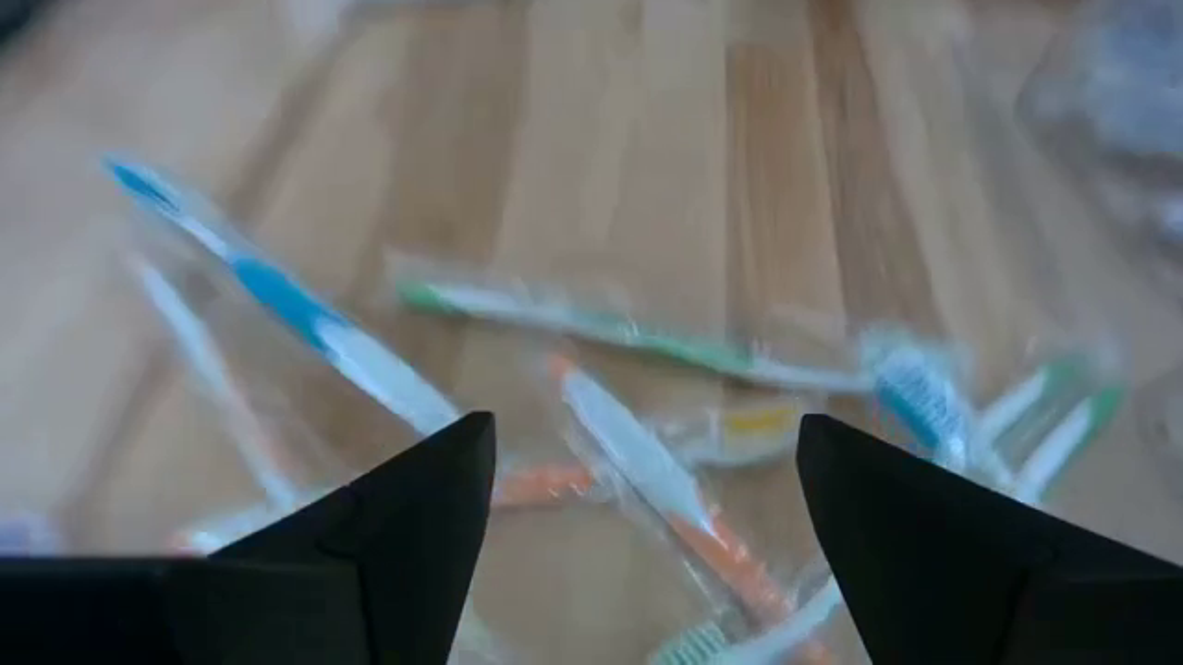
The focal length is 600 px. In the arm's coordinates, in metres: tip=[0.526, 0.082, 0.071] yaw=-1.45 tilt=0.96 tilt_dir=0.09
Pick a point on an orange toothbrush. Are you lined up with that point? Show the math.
Orange toothbrush: at (646, 460)
Where the gripper would land, going straight down: (616, 547)
Gap right in the image ≈ 0.009 m
Gap up in the image ≈ 0.024 m
Image right, in the arm's axes = (cos(yaw), sin(yaw)) = (cos(-1.45), sin(-1.45)) = (0.121, -0.993)
Image up, in the arm's axes = (-sin(yaw), cos(yaw)) = (0.993, 0.121)
Move = gap right × image right + gap up × image up = 0.009 × (0.121, -0.993) + 0.024 × (0.993, 0.121) = (0.025, -0.006) m
Target = tip + move = (0.526, 0.082) + (0.025, -0.006) = (0.551, 0.076) m
Distance to move = √(0.025² + (-0.006)²) = 0.026 m
Lined up (within 0.02 m)? 0.026 ≥ 0.02, so no
